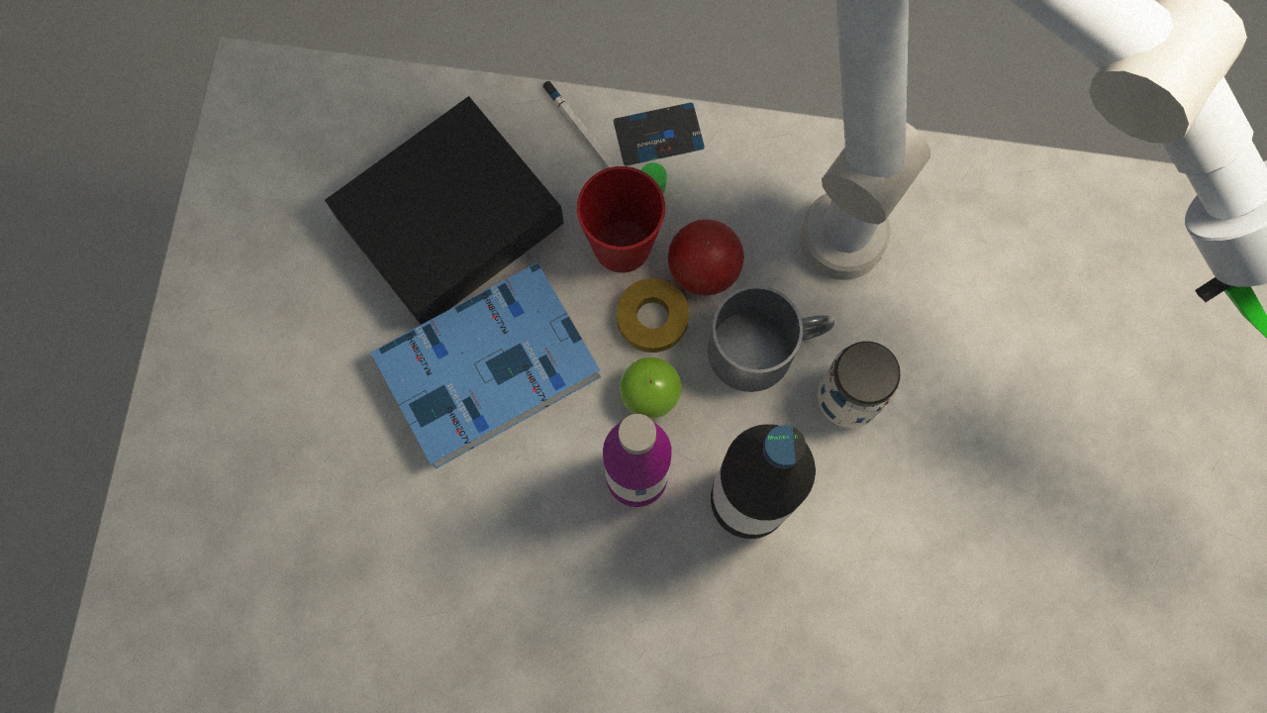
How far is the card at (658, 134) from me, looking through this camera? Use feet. 4.4
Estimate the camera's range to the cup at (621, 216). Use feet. 4.2
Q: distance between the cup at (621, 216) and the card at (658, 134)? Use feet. 0.3
